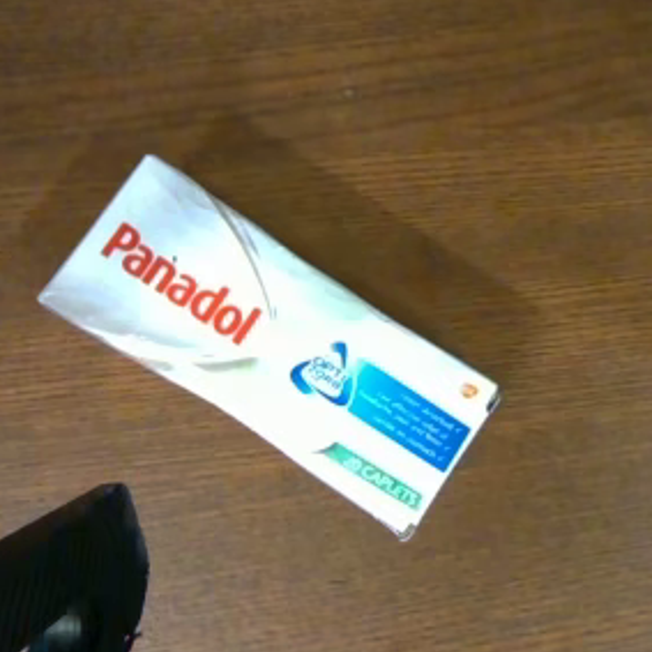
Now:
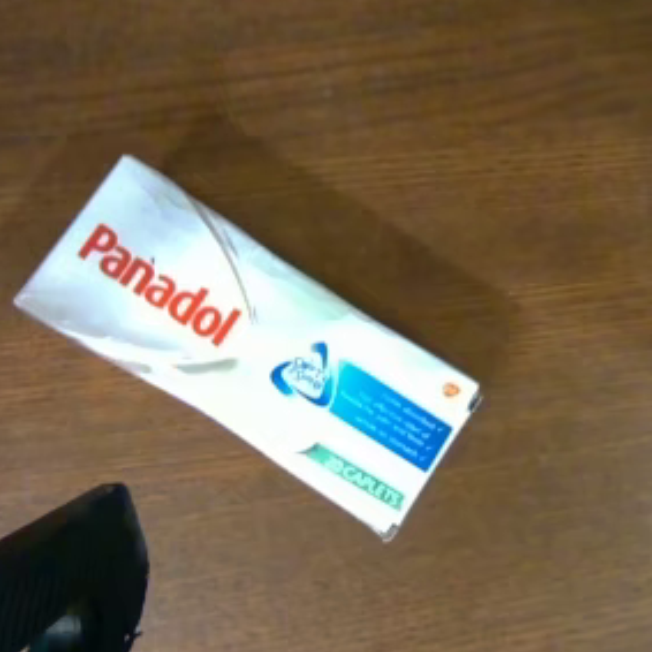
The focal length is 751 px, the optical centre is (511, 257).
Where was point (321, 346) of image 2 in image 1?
[340, 346]
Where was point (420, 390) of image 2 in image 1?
[438, 390]
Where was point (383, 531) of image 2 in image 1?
[401, 530]
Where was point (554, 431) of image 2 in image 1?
[571, 433]
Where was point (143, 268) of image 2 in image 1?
[166, 266]
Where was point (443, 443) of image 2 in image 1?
[461, 443]
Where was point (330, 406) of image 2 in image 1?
[349, 405]
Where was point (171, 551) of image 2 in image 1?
[189, 548]
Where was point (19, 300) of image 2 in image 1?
[43, 297]
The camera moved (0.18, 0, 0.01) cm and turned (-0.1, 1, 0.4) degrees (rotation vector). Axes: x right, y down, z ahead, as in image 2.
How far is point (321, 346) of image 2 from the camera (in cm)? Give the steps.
In image 1: (340, 346)
Lens distortion: small
Without the rotation = (340, 346) rotated by (0.1, -1, -0.4) degrees = (327, 346)
Parallax in x = 327 - 321 = 6 px, too small to triangulate
Depth by eye ≈ 20.4 cm
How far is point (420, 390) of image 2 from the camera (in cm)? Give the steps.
In image 1: (438, 390)
Lens distortion: small
Without the rotation = (438, 390) rotated by (0.1, -1, -0.4) degrees = (426, 389)
Parallax in x = 426 - 420 = 6 px, too small to triangulate
Depth by eye ≈ 20.7 cm
